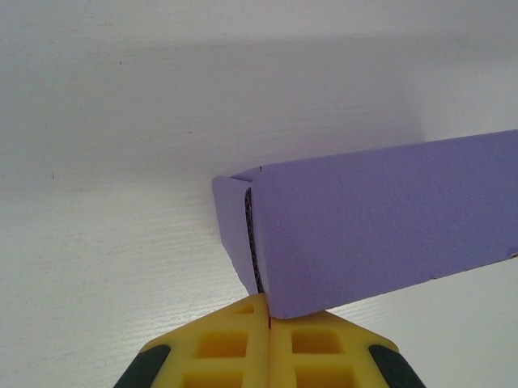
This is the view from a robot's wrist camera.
- the paper box at (380,225) horizontal side vs hand: right
- gripper-frame vertical shift to the paper box at (380,225): 0.03 m up
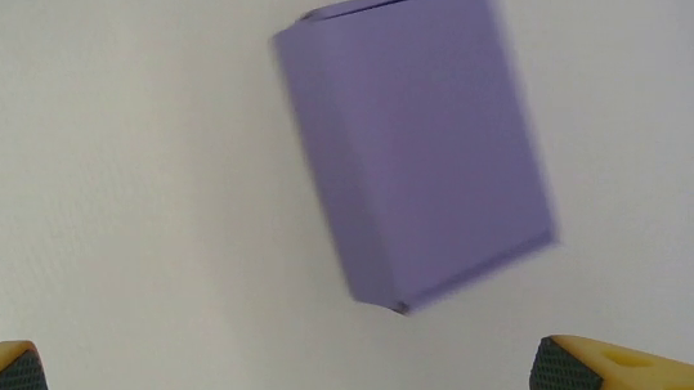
- the paper box at (420,142) horizontal side vs hand: right
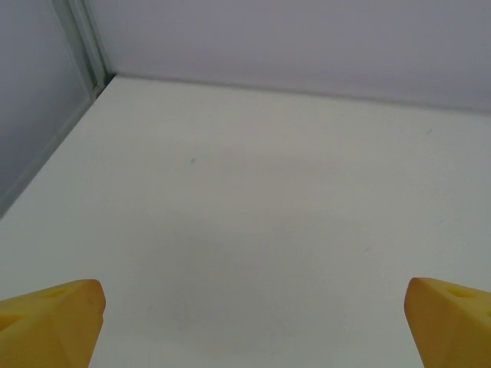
- the metal frame post at (84,42) horizontal side vs hand: left
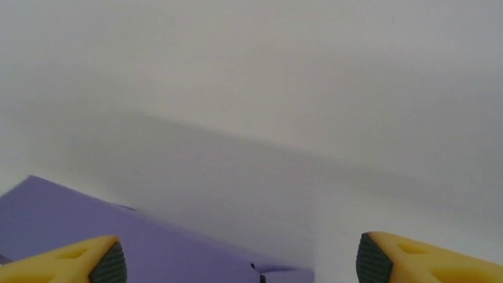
- the paper box at (179,281) horizontal side vs hand: left
